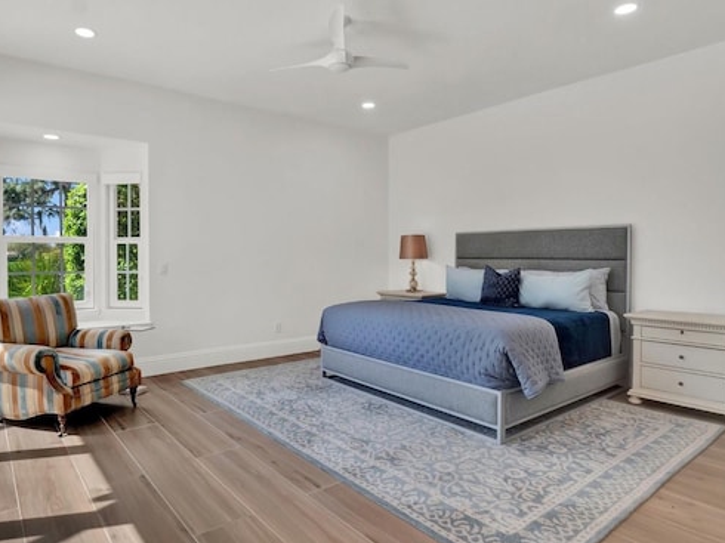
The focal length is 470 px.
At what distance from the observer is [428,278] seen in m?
6.03

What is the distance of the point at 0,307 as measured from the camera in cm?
320

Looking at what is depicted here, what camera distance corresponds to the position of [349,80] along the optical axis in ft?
14.2

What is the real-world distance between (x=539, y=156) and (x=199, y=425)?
3993 mm

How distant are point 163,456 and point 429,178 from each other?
4.41 meters

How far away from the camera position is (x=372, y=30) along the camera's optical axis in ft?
10.7

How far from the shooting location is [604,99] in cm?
433

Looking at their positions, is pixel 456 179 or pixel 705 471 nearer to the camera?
pixel 705 471

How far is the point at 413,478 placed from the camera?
8.12ft

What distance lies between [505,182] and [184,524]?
172 inches

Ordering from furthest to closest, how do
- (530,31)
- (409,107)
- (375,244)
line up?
(375,244)
(409,107)
(530,31)

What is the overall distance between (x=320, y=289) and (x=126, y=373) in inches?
105

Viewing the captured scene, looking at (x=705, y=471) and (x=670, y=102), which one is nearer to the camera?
(x=705, y=471)

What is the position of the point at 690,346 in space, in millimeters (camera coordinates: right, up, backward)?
(2313, -531, -3554)

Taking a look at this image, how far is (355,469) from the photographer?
256 cm

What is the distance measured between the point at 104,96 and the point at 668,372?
201 inches

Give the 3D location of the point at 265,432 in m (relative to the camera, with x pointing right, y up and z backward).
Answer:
(-0.63, -1.04, -3.04)

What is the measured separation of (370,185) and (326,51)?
2.70m

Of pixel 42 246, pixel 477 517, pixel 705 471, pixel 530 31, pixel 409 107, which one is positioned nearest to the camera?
pixel 477 517

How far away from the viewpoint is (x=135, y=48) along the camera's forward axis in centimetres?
347

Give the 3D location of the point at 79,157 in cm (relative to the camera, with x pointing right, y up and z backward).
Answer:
(-286, 115, -453)

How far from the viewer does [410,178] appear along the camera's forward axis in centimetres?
617

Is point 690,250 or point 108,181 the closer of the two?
point 690,250
